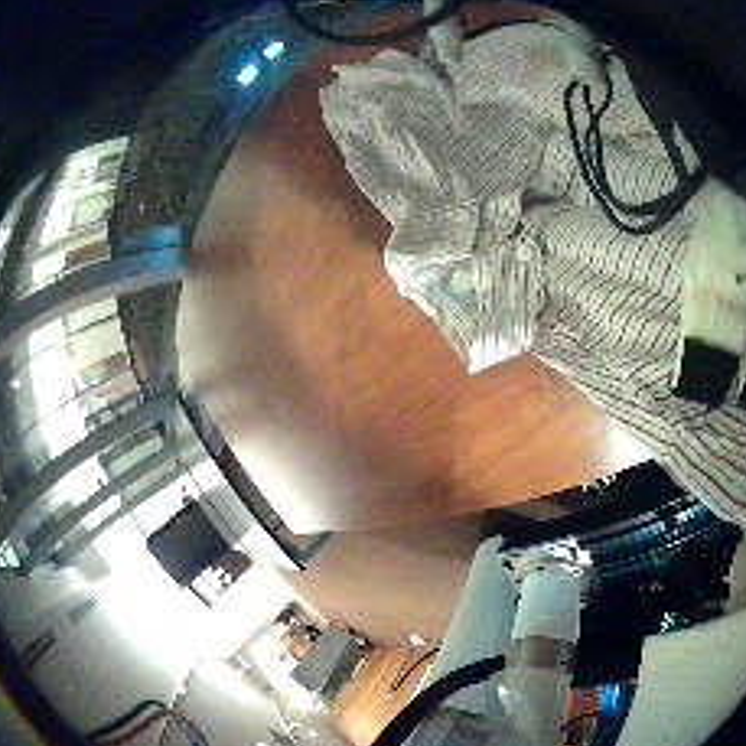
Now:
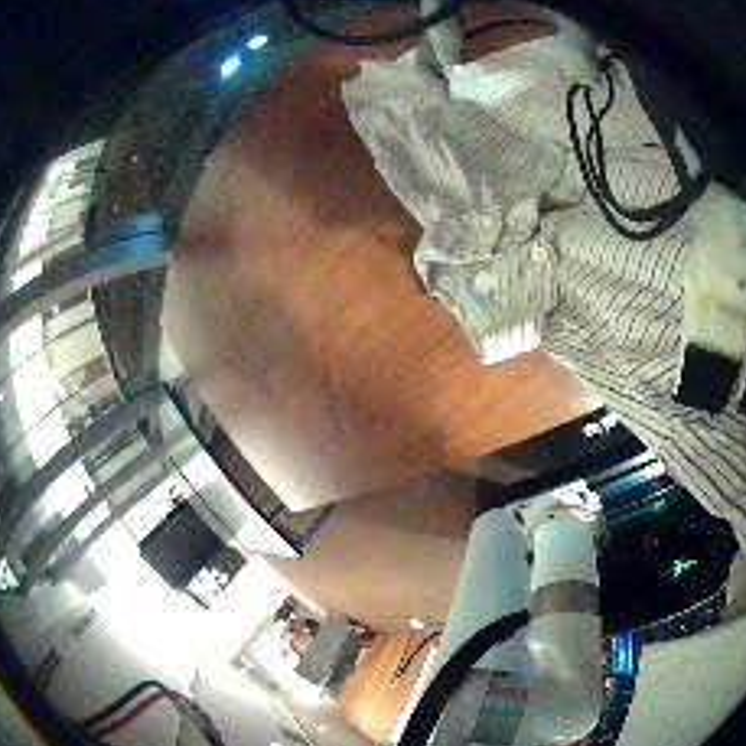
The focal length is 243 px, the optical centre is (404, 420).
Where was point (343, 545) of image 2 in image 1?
[348, 557]
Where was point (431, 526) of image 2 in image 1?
[436, 547]
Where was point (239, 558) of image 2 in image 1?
[244, 560]
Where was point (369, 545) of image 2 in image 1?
[373, 560]
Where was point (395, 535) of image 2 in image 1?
[400, 553]
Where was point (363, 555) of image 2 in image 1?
[366, 569]
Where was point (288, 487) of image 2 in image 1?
[287, 508]
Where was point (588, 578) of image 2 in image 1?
[567, 631]
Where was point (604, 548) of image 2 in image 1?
[592, 597]
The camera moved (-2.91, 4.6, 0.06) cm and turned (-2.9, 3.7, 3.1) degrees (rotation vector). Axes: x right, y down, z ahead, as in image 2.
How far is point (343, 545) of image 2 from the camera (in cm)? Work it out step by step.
Same point in image 1: (348, 557)
Lens distortion: too large to triangulate
Depth by eye ≈ 227.2 cm
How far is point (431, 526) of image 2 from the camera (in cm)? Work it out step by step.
Same point in image 1: (436, 547)
Lens distortion: too large to triangulate
Depth by eye ≈ 156.7 cm
